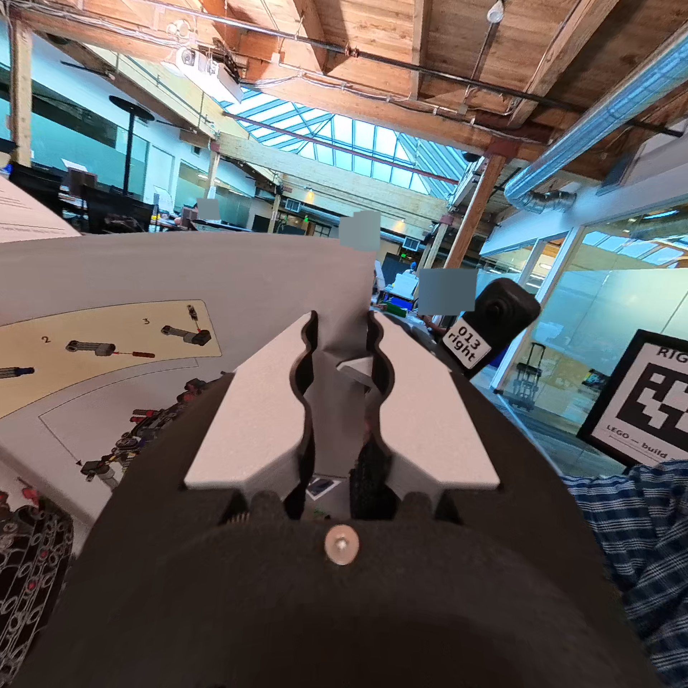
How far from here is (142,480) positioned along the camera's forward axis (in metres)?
0.063

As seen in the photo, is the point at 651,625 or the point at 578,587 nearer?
the point at 578,587

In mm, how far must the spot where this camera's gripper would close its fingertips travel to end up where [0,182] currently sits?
336

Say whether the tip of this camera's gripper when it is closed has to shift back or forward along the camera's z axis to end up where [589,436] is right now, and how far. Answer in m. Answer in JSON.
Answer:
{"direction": "forward", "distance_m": 0.609}

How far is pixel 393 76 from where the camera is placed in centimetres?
358.0

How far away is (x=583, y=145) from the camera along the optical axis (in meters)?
2.442

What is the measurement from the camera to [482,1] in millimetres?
2448

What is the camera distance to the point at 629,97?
1.861m

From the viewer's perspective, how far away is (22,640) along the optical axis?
0.103 meters

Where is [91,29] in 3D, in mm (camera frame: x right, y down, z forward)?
(-3619, -4502, 4137)

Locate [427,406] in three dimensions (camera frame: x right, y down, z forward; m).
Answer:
(0.023, 0.017, 0.081)

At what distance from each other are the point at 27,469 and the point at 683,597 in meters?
0.601

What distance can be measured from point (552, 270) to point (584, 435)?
3850mm

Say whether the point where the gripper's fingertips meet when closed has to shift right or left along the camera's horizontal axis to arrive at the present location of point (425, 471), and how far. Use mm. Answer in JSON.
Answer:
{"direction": "right", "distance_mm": 18}

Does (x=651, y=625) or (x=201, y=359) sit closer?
(x=201, y=359)

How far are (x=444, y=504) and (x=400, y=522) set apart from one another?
15mm

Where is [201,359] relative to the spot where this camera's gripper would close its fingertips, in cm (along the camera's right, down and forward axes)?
(-8.6, 2.5, 2.2)

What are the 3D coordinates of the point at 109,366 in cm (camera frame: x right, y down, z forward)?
(-14.1, 1.4, 17.4)

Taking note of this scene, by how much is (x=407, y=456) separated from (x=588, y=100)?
187.63 inches

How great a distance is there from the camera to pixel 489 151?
11.655 feet

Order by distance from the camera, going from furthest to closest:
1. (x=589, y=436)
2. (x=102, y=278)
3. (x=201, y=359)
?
(x=589, y=436), (x=201, y=359), (x=102, y=278)

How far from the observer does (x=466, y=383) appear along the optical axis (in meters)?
0.089

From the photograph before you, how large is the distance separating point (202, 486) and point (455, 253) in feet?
14.300

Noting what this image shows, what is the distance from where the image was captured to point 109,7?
4009 mm

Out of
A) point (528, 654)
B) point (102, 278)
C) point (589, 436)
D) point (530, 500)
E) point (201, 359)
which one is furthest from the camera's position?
point (589, 436)

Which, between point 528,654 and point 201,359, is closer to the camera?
point 528,654

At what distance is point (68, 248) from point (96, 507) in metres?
0.145
